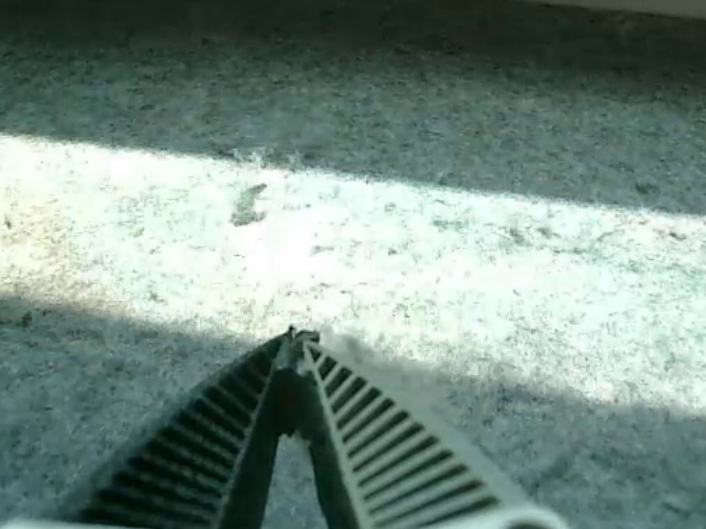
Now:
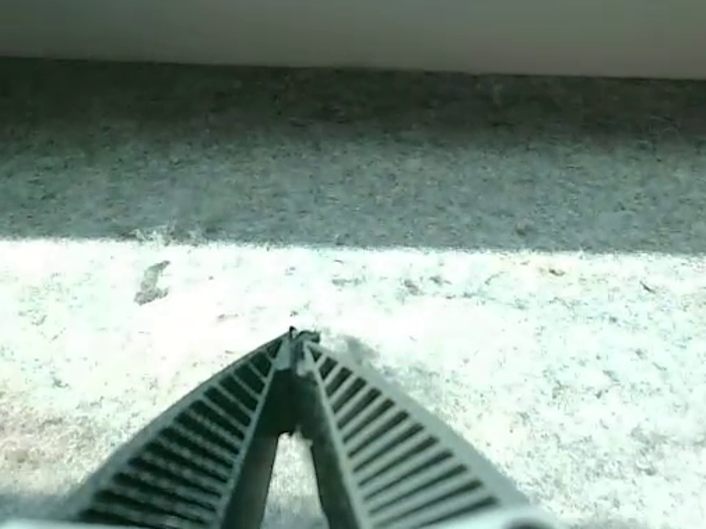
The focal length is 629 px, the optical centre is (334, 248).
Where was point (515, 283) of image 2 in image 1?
[630, 243]
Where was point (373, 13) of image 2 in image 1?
out of view
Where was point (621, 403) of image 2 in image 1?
out of view
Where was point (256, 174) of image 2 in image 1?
[358, 101]
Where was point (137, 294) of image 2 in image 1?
[233, 215]
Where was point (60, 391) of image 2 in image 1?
[156, 305]
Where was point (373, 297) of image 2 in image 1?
[476, 243]
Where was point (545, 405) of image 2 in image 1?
[656, 377]
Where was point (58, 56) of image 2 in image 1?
out of view
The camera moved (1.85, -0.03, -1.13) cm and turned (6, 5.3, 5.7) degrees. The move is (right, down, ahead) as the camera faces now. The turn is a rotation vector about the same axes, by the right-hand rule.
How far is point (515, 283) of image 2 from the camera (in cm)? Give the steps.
In image 1: (630, 243)
Lens distortion: small
Without the rotation = (630, 243) rotated by (-6, -5.3, -5.7) degrees = (564, 282)
Parallax in x = 564 - 515 = 49 px
Pixels from centre = 564 - 334 = 230 px
Depth = (focal length * move right - pixels from centre * move ahead) / parallax = (629 * 1.85 - 230 * (-1.13)) / 49 = (1163.65 - (-259.9)) / 49 = 1423.55 / 49 = 29.1 cm
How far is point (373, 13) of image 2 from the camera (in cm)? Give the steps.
In image 1: out of view, so can't triangulate
Depth: about 43.0 cm
